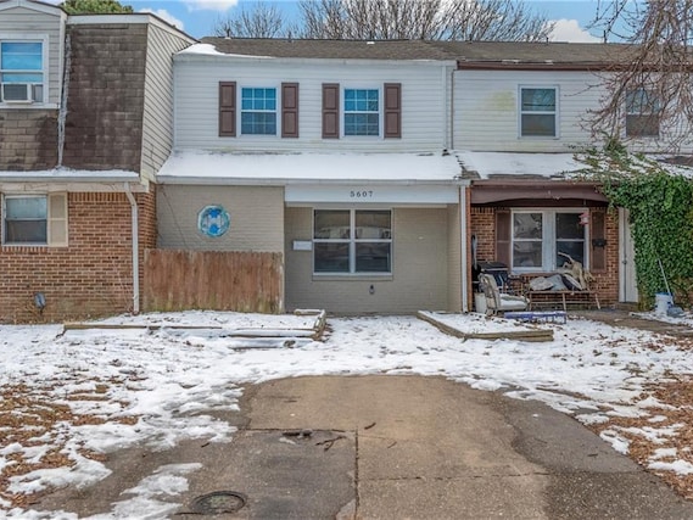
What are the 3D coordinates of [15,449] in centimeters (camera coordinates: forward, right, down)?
(446, -241, 138)

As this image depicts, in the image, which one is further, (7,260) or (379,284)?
(379,284)

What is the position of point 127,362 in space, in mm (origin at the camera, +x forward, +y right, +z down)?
(7459, -2657, 1240)

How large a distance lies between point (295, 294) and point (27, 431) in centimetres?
942

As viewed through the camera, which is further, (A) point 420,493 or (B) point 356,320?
(B) point 356,320

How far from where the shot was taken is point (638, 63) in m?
8.12

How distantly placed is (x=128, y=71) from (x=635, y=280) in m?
11.6

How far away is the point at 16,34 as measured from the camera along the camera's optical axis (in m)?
12.0

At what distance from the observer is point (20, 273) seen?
11733mm

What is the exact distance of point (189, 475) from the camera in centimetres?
403

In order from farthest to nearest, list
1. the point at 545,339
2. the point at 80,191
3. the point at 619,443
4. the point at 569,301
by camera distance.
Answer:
the point at 569,301 → the point at 80,191 → the point at 545,339 → the point at 619,443

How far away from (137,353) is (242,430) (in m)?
3.42

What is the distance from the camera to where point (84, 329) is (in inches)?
376

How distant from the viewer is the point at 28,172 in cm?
1134

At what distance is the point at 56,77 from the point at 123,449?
32.3 feet

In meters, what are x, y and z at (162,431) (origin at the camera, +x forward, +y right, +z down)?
(4.96, -1.48, 1.38)

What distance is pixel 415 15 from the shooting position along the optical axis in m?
28.3

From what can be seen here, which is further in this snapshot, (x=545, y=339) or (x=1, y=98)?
(x=1, y=98)

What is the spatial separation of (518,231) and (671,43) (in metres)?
7.11

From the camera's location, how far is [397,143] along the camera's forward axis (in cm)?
1427

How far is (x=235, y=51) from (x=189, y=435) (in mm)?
11889

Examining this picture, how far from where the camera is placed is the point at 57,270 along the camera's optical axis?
38.5ft

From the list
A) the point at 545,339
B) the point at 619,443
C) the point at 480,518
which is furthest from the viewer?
the point at 545,339
